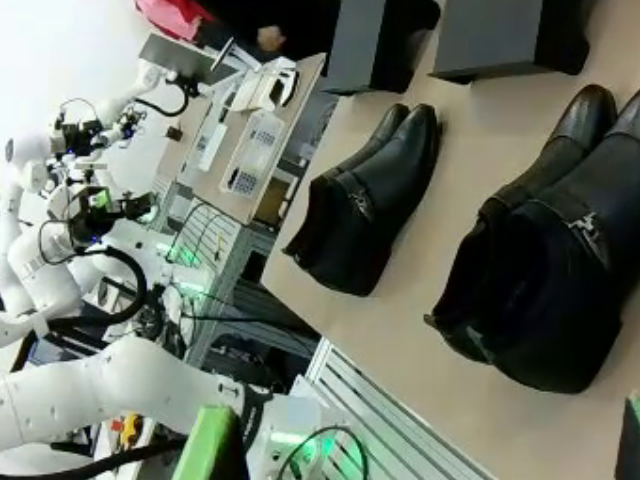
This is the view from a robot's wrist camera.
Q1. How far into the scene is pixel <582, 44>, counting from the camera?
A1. 0.65m

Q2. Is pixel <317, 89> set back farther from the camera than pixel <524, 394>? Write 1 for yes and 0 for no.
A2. 1

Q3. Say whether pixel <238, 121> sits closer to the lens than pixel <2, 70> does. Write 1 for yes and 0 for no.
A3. 1

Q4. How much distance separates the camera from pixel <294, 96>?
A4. 2.17m

